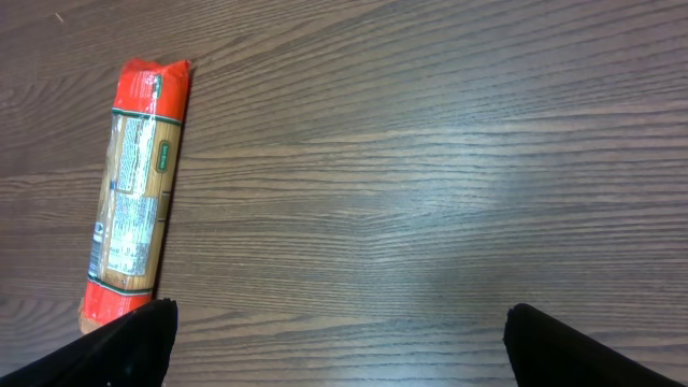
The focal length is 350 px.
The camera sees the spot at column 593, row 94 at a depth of 10.4 inches.
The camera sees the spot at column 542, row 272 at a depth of 10.5 inches.
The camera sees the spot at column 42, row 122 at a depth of 17.9 inches.
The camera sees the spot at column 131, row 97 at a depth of 14.1 inches.
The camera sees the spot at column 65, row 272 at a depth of 16.8 inches.
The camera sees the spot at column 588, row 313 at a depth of 10.1 inches.
